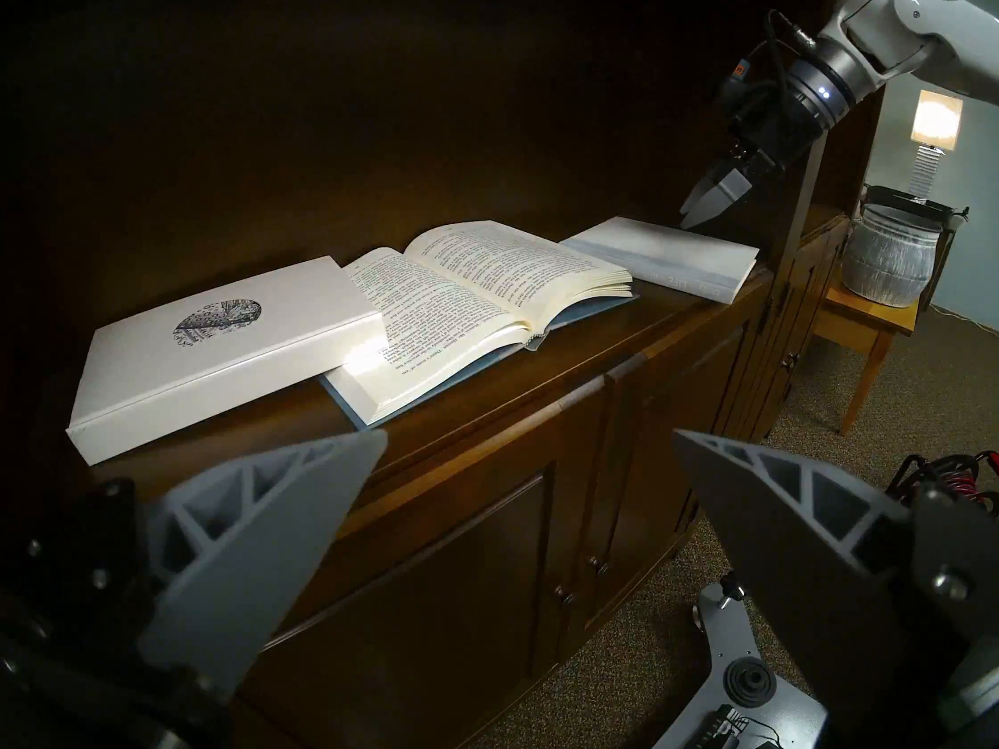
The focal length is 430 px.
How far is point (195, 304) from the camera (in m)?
0.359
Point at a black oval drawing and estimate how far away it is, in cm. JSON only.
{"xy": [224, 316], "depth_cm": 34.0}
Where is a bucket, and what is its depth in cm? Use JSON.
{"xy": [890, 254], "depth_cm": 117.4}
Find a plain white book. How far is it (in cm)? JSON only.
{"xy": [173, 365], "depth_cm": 28.0}
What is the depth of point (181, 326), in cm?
32.7
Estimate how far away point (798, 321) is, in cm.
93.2
